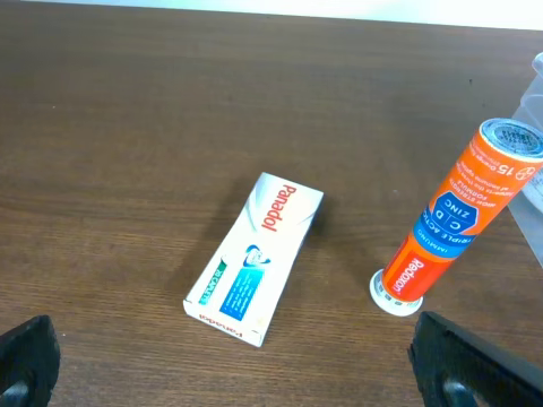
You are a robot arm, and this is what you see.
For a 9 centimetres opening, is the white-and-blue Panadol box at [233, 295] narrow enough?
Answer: yes
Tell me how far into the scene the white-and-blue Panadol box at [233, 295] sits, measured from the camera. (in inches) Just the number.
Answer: 8.5
